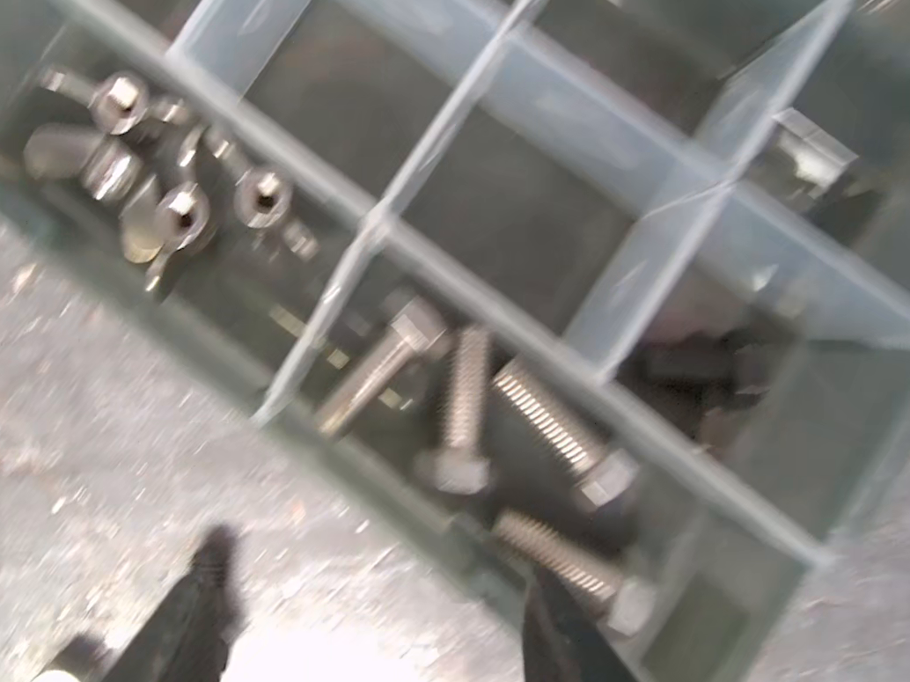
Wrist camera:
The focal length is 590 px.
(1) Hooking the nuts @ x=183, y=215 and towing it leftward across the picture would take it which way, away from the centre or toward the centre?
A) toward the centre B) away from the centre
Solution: B
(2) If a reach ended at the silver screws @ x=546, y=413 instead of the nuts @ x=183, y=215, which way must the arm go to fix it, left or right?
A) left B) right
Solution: A
